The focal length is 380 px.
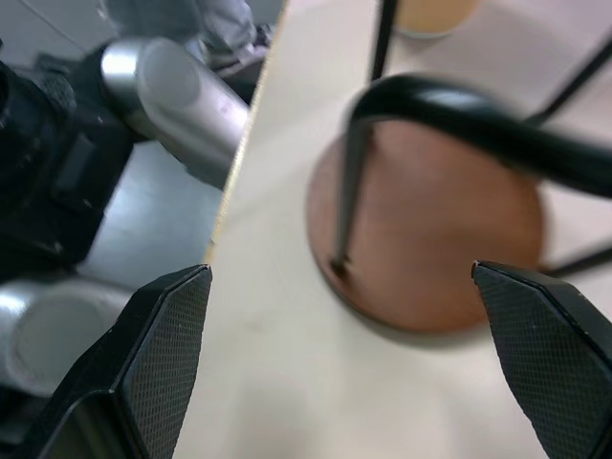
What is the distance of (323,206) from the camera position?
0.18 m

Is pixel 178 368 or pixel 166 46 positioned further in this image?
pixel 166 46

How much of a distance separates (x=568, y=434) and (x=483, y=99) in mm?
59

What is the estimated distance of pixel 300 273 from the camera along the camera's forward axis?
7.04 inches

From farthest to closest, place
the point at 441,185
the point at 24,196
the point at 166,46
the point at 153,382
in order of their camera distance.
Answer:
the point at 166,46 > the point at 24,196 > the point at 441,185 > the point at 153,382

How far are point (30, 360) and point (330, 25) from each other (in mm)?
303

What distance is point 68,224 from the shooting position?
0.29m

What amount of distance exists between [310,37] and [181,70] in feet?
0.59

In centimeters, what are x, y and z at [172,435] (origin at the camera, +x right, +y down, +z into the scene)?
(-2.5, 4.0, 7.2)

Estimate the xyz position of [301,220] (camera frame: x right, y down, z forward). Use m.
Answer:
(0.000, -0.005, 0.187)

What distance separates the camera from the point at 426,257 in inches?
6.80

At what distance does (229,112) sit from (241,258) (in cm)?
26.6

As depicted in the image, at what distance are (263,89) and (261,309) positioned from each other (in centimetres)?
12.2

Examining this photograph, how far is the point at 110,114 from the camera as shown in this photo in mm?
319

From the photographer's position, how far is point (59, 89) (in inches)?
11.20

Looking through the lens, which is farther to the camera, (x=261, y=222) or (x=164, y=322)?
(x=261, y=222)

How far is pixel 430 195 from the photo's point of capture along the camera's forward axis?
182mm

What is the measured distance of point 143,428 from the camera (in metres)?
0.06

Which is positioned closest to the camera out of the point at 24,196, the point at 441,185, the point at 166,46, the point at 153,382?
the point at 153,382

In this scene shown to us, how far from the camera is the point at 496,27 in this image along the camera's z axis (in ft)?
0.72

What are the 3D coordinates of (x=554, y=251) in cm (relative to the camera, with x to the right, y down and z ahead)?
(12.1, 1.0, 17.8)

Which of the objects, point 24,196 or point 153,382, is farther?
point 24,196

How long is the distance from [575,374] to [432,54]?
199 mm
